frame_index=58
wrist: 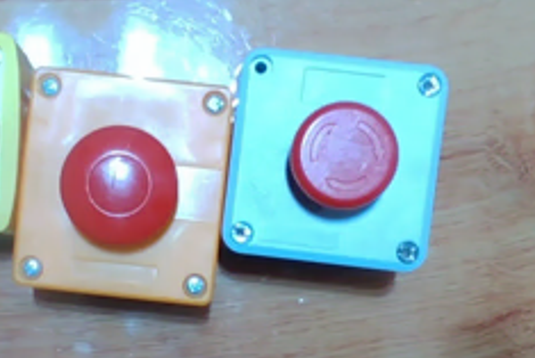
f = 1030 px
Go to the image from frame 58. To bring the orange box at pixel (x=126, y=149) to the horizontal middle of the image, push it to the right.
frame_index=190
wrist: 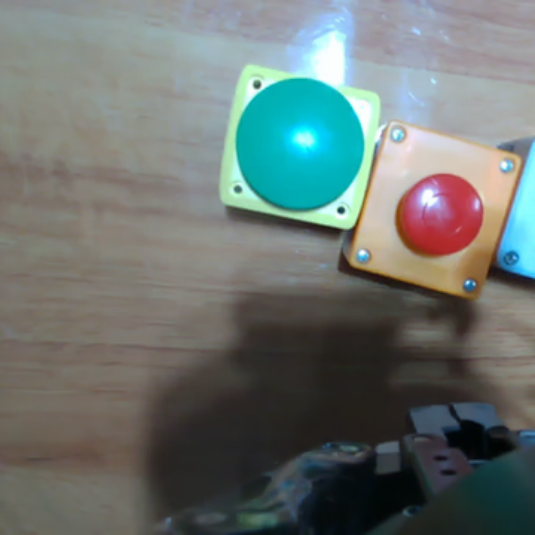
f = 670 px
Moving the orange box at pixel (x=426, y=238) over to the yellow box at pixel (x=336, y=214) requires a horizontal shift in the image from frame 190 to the left.
